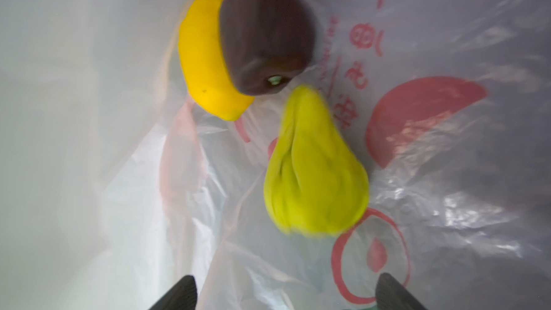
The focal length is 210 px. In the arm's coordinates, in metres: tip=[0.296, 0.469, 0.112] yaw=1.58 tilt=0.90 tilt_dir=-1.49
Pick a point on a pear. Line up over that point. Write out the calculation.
Pear: at (313, 177)
Where the gripper would land: (377, 206)
Offset right in the picture ~ -0.020 m
Offset up in the picture ~ 0.030 m
Picture right, in the arm's axes = (cos(yaw), sin(yaw)) = (cos(1.58), sin(1.58)) = (-0.009, 1.000)
Picture up, in the arm's axes = (-sin(yaw), cos(yaw)) = (-1.000, -0.009)
Move = offset right * picture right + offset up * picture up = -0.020 * (-0.009, 1.000) + 0.030 * (-1.000, -0.009) = (-0.030, -0.020) m
Goal = tip + move = (0.296, 0.469) + (-0.030, -0.020) = (0.266, 0.449) m
Distance to move = sqrt((-0.030)**2 + (-0.020)**2) = 0.036 m
Lined up to begin with (within 0.02 m)? 0.036 >= 0.02, so no
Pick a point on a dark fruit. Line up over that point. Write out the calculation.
Dark fruit: at (264, 39)
Where the gripper would land: (377, 206)
Offset right in the picture ~ -0.067 m
Offset up in the picture ~ 0.092 m
Picture right, in the arm's axes = (cos(yaw), sin(yaw)) = (cos(1.58), sin(1.58)) = (-0.009, 1.000)
Picture up, in the arm's axes = (-sin(yaw), cos(yaw)) = (-1.000, -0.009)
Move = offset right * picture right + offset up * picture up = -0.067 * (-0.009, 1.000) + 0.092 * (-1.000, -0.009) = (-0.091, -0.068) m
Goal = tip + move = (0.296, 0.469) + (-0.091, -0.068) = (0.205, 0.401) m
Distance to move = sqrt((-0.091)**2 + (-0.068)**2) = 0.114 m
Lined up to begin with (within 0.02 m)? 0.114 >= 0.02, so no
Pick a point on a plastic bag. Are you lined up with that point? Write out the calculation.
Plastic bag: at (461, 213)
Where the gripper would land: (377, 206)
Offset right in the picture ~ 0.038 m
Offset up in the picture ~ 0.020 m (as if seen from straight overhead; perspective puts the point's pixel below the landing spot)
Picture right, in the arm's axes = (cos(yaw), sin(yaw)) = (cos(1.58), sin(1.58)) = (-0.009, 1.000)
Picture up, in the arm's axes = (-sin(yaw), cos(yaw)) = (-1.000, -0.009)
Move = offset right * picture right + offset up * picture up = 0.038 * (-0.009, 1.000) + 0.020 * (-1.000, -0.009) = (-0.020, 0.038) m
Goal = tip + move = (0.296, 0.469) + (-0.020, 0.038) = (0.276, 0.507) m
Distance to move = sqrt((-0.020)**2 + 0.038**2) = 0.043 m
Lined up (within 0.02 m)? 0.043 >= 0.02, so no
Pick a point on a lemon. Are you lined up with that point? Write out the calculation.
Lemon: at (204, 68)
Where the gripper would land: (377, 206)
Offset right in the picture ~ -0.127 m
Offset up in the picture ~ 0.074 m
Picture right, in the arm's axes = (cos(yaw), sin(yaw)) = (cos(1.58), sin(1.58)) = (-0.009, 1.000)
Picture up, in the arm's axes = (-sin(yaw), cos(yaw)) = (-1.000, -0.009)
Move = offset right * picture right + offset up * picture up = -0.127 * (-0.009, 1.000) + 0.074 * (-1.000, -0.009) = (-0.073, -0.128) m
Goal = tip + move = (0.296, 0.469) + (-0.073, -0.128) = (0.223, 0.341) m
Distance to move = sqrt((-0.073)**2 + (-0.128)**2) = 0.147 m
Lined up (within 0.02 m)? 0.147 >= 0.02, so no
